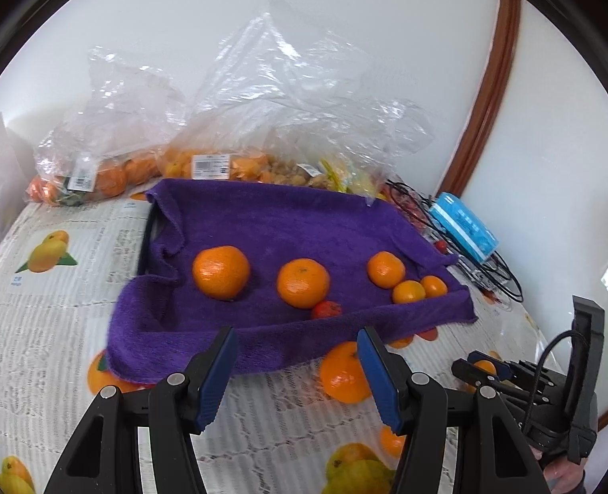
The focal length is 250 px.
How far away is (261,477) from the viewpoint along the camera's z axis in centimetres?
9.1

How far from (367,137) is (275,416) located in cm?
29.6

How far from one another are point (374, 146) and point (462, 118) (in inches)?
20.59

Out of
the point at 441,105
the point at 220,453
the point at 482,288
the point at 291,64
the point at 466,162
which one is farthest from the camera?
the point at 466,162

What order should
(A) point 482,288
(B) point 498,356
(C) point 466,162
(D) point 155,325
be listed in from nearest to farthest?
1. (D) point 155,325
2. (B) point 498,356
3. (A) point 482,288
4. (C) point 466,162

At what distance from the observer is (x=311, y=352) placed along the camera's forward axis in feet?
0.507

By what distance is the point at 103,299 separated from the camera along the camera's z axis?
0.144m

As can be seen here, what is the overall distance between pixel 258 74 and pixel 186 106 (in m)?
0.083

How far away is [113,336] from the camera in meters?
0.106

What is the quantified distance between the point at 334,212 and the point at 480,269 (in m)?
0.289

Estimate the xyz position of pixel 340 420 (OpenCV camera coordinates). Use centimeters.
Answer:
(2.6, 11.7, 13.5)

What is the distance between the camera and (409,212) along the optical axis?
0.386 metres

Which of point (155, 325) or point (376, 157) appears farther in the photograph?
point (376, 157)

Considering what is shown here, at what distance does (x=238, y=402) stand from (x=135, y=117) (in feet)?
0.892

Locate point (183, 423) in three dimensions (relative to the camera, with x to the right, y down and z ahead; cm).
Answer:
(-3.6, 5.2, 5.3)

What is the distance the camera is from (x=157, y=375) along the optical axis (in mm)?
113

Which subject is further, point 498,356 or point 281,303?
point 498,356

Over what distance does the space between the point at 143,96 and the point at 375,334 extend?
0.283 m

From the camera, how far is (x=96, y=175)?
206 millimetres

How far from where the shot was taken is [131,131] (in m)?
0.185

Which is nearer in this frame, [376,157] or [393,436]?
[393,436]

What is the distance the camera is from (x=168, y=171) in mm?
308

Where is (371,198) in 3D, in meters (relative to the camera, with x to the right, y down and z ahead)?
(0.100, -0.072, 0.351)
